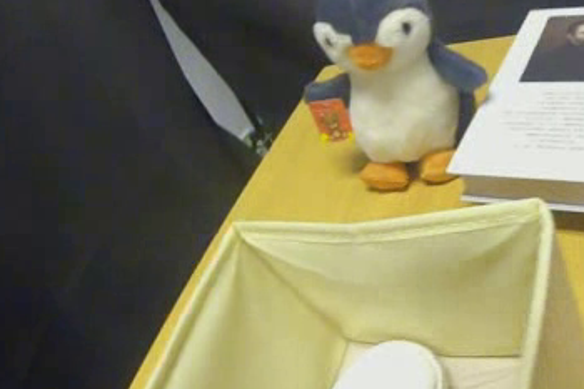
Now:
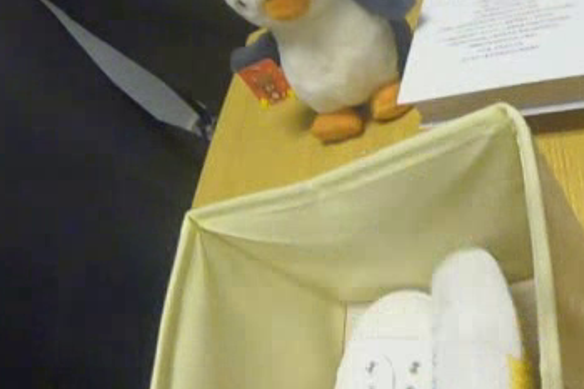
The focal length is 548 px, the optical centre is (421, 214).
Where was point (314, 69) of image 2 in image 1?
[378, 119]
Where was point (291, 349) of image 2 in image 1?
[288, 369]
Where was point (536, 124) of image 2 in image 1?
[565, 220]
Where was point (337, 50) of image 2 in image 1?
[404, 108]
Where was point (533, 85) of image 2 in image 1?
[572, 184]
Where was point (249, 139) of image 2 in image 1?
[299, 166]
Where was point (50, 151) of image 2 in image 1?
[106, 127]
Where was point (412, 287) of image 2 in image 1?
[413, 341]
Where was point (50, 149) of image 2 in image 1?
[106, 126]
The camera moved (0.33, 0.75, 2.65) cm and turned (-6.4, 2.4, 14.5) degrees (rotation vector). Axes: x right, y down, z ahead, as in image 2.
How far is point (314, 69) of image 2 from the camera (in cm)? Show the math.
Match in image 1: (378, 119)
Lens distortion: too large to triangulate
Depth by eye ≈ 47.6 cm
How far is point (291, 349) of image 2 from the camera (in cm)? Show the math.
Match in image 1: (288, 369)
Lens distortion: too large to triangulate
Depth by eye ≈ 34.6 cm
